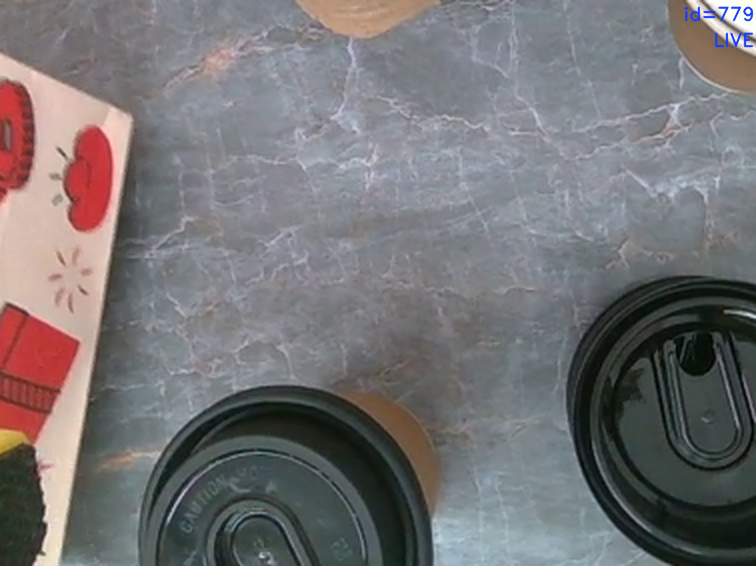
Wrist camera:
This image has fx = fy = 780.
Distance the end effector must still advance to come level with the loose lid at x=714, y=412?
The loose lid at x=714, y=412: 127 mm.
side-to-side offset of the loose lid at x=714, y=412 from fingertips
Just about 96 mm right.
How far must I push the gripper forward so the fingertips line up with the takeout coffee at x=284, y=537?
81 mm forward.
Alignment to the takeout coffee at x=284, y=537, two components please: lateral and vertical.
About 38 mm left and 112 mm down.
